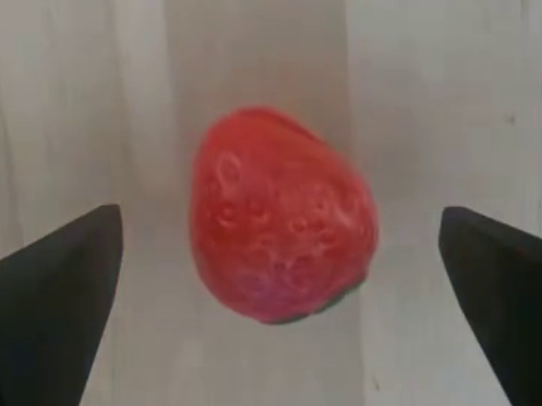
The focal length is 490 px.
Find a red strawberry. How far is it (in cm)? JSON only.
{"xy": [283, 213], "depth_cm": 9.6}
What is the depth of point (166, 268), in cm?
14.1
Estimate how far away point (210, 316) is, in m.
0.144
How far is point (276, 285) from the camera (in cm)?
9.9
